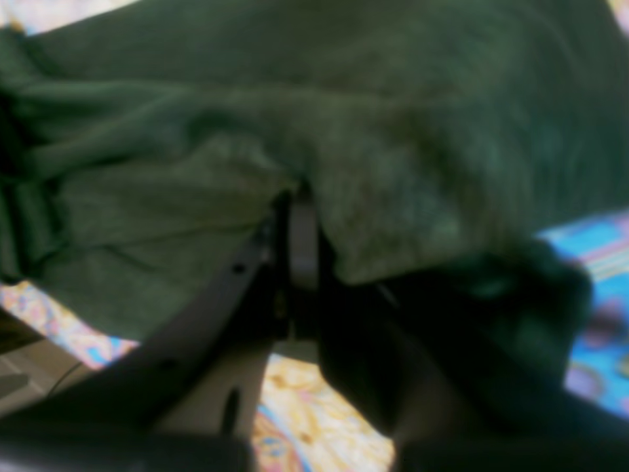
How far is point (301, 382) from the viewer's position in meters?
0.172

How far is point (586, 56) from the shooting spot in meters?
0.077

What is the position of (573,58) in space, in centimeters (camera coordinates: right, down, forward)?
(5.7, -3.9, 7.8)

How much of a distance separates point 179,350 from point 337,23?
96 millimetres

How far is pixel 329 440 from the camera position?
0.175m

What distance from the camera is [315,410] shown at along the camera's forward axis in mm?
173

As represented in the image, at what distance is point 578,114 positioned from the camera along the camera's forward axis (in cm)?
8.1

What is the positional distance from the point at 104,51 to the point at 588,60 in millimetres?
170

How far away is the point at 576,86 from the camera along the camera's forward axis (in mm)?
79

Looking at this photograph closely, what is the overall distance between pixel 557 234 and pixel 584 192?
1.2 cm

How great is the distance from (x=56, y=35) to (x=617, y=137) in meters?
0.218

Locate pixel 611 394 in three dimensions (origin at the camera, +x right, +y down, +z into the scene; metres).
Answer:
(0.093, 0.050, 0.109)

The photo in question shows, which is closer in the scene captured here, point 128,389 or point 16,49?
point 128,389

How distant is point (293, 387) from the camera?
0.577 feet

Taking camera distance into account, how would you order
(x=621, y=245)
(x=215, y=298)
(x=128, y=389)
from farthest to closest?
1. (x=621, y=245)
2. (x=215, y=298)
3. (x=128, y=389)

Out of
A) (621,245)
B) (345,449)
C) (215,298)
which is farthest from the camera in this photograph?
(345,449)

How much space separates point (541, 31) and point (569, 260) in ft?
0.192

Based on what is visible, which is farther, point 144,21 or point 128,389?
point 144,21

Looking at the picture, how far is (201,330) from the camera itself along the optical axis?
6.5 centimetres

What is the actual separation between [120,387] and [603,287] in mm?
121

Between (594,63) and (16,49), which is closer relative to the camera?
(594,63)

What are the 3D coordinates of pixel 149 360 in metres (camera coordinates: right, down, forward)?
(-0.027, 0.020, 0.058)

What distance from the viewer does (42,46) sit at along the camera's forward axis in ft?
0.556
